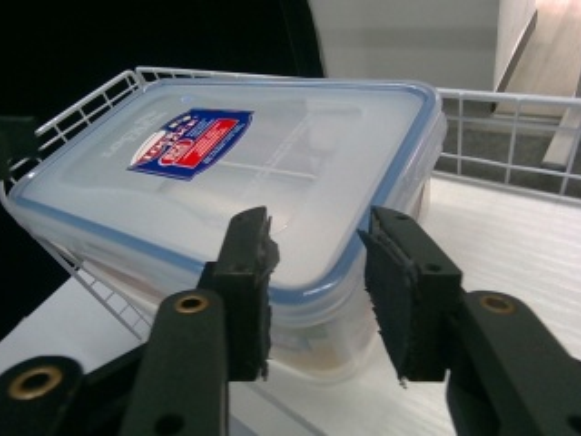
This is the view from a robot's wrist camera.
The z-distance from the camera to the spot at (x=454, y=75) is 1.58 m.
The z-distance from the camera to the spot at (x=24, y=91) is 1.01 m.
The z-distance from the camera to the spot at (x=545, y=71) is 1.71 m.
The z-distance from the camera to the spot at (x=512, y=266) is 0.18 m.
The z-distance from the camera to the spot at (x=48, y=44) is 1.02 m.
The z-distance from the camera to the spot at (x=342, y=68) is 1.78 m.
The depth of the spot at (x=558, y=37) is 1.86 m.
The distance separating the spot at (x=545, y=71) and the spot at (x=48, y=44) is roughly 1.88 m.
